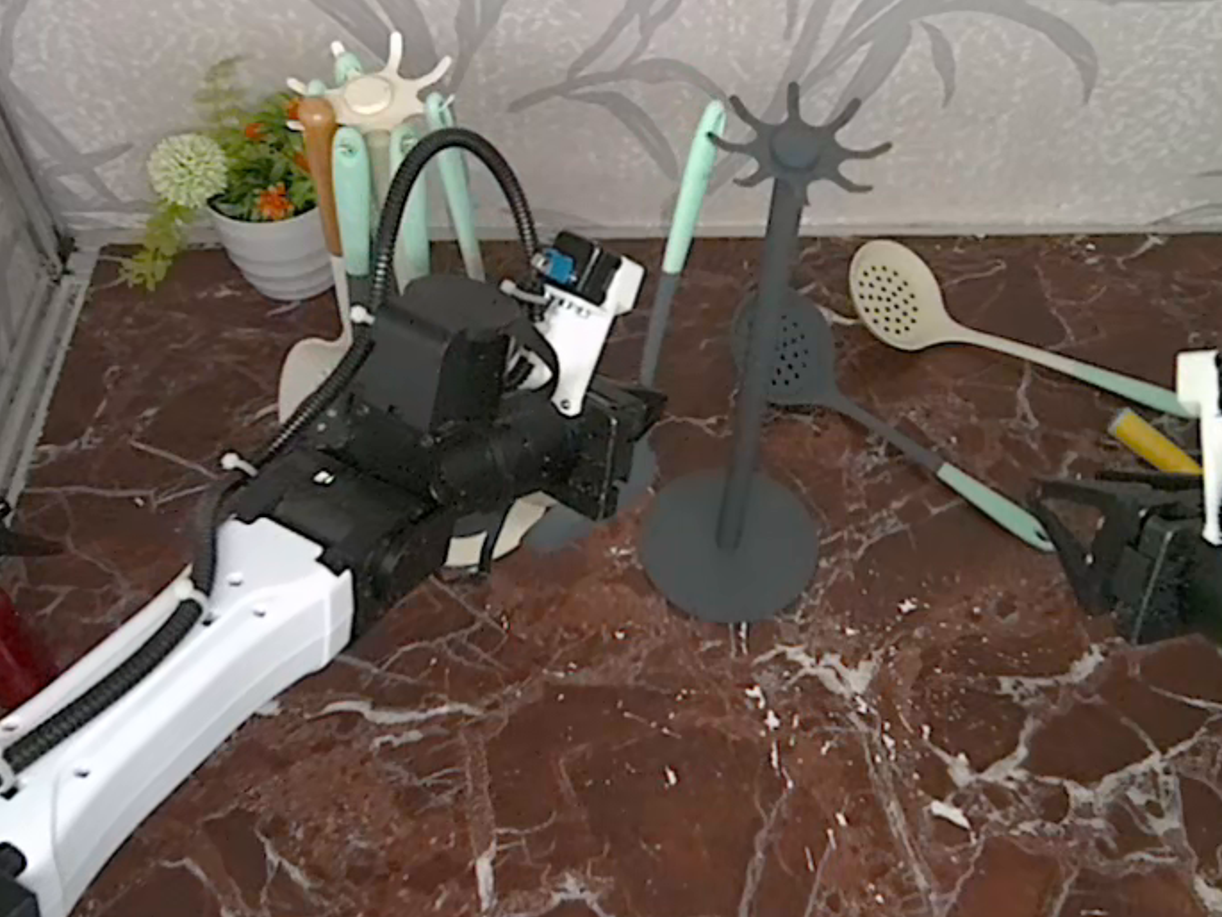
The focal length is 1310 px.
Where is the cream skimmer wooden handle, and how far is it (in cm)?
(320, 115), 72.6 cm
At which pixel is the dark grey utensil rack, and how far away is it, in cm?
(721, 548), 101.4 cm
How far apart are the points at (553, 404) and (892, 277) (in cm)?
54.4
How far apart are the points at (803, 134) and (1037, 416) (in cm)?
48.1
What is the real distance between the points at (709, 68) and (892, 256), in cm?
23.2
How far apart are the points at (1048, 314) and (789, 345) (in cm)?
24.5
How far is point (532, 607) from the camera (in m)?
0.99
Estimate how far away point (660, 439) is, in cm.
109.2
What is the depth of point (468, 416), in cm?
63.3
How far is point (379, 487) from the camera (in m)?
0.60
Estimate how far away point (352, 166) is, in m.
0.73
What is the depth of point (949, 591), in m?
1.00
